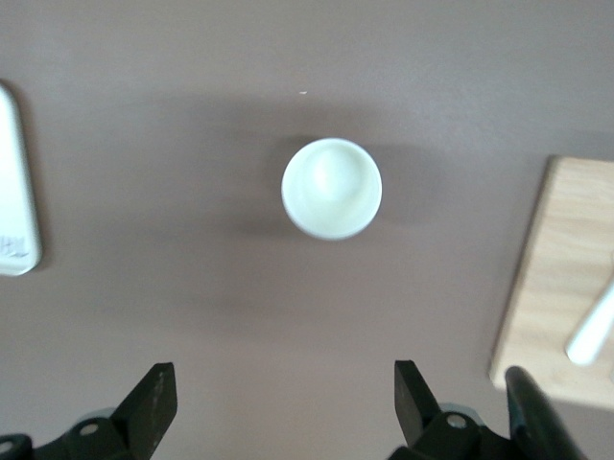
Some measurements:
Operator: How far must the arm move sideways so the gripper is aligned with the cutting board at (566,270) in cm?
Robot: right 25.1
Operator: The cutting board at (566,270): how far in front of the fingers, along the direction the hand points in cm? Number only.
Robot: 17.6
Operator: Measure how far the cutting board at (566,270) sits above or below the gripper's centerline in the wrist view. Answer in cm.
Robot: up 0.3
